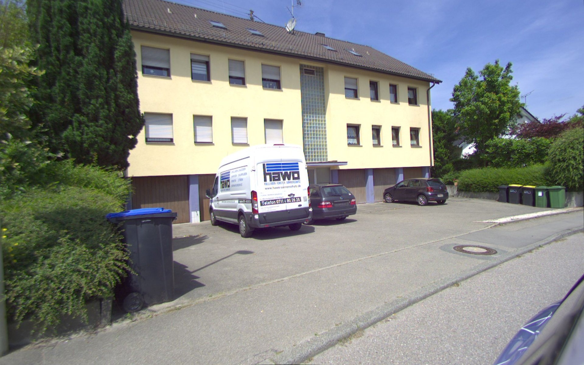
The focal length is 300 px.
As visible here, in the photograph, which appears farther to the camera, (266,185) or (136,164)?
(136,164)

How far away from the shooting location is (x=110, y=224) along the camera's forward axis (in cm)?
341

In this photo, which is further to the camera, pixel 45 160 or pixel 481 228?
pixel 481 228

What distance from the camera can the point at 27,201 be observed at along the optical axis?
11.5 feet

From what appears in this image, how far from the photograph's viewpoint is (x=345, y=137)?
17.8m

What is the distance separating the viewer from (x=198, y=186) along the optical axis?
14114 millimetres

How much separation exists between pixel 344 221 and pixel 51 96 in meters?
9.36

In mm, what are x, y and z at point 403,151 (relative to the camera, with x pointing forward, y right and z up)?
(20084, 7646, 1768)

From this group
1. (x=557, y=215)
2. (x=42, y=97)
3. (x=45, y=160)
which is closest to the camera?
(x=45, y=160)

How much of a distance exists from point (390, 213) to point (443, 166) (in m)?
11.7

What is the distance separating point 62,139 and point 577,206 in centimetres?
1994

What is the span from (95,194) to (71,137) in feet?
5.60

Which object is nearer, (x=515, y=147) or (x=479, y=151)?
(x=515, y=147)

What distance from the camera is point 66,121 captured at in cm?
572

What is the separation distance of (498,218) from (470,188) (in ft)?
33.0

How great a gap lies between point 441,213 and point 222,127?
1031 cm

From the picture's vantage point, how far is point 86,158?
5754 millimetres

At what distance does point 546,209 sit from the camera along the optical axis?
13.2m

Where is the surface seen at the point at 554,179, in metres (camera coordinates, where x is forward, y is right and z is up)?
(15.68, 13.82, -0.03)

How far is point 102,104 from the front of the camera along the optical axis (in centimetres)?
598

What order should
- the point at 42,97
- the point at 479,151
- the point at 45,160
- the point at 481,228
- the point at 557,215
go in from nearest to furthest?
the point at 45,160
the point at 42,97
the point at 481,228
the point at 557,215
the point at 479,151

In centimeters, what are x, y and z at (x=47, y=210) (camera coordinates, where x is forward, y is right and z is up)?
(331, -264, -33)

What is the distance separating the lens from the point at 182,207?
45.2 ft
